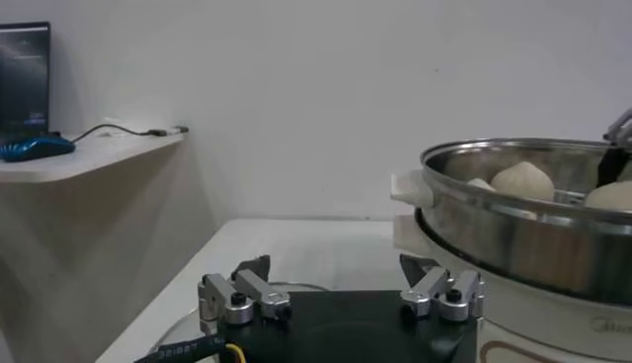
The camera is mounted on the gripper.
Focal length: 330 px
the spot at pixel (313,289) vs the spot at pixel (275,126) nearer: The spot at pixel (313,289)
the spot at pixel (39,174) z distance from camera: 428 millimeters
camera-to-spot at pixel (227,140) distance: 729 millimeters
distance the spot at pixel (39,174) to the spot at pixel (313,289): 411 millimeters
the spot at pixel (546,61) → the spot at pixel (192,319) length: 747 millimeters
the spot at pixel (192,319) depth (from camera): 450 millimeters
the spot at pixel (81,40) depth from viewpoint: 705 millimeters
